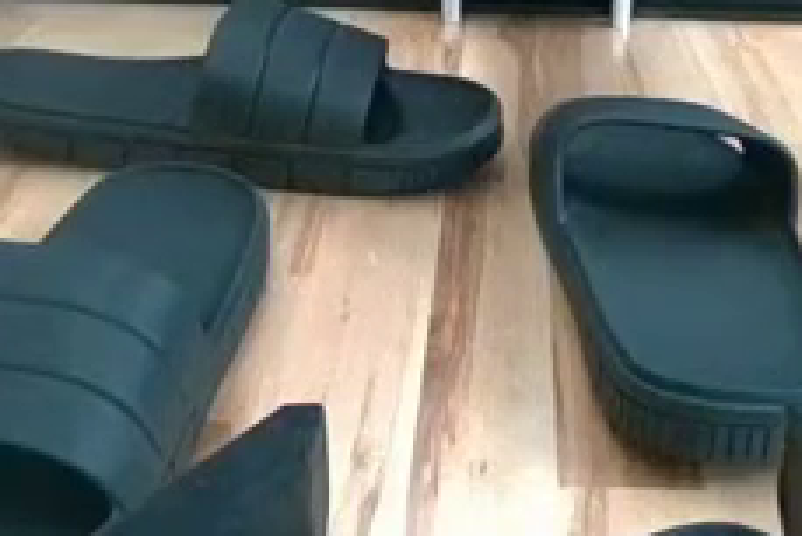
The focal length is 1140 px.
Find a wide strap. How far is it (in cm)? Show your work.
Pixel: (288, 71)
Opposite edges: (209, 58), (371, 102)
Apparent size = √((371 - 209)² + (102 - 58)²) = 168 px
True size ≈ 7.3 cm
Distance from the camera = focal length · true size / apparent size = 1140 · 7.3 / 168 = 49.5 cm
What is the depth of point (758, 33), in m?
0.710
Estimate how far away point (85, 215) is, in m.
0.407
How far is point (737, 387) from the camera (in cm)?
33.3
